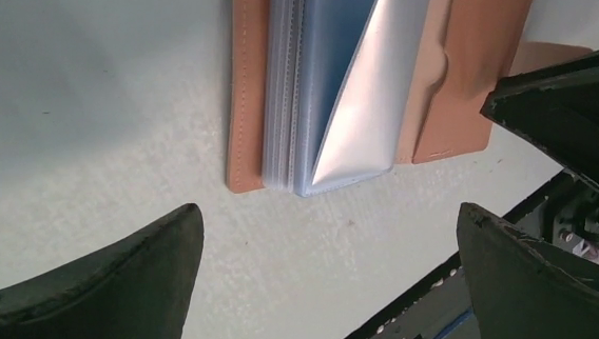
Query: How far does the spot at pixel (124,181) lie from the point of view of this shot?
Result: 17.5 cm.
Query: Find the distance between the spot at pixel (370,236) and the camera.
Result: 26.0 cm.
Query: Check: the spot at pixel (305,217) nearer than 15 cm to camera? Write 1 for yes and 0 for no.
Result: 0
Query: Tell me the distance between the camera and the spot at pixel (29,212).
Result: 16.4 cm.
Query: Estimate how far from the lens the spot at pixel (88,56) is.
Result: 15.0 cm.
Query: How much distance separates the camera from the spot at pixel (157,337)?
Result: 11.3 cm.
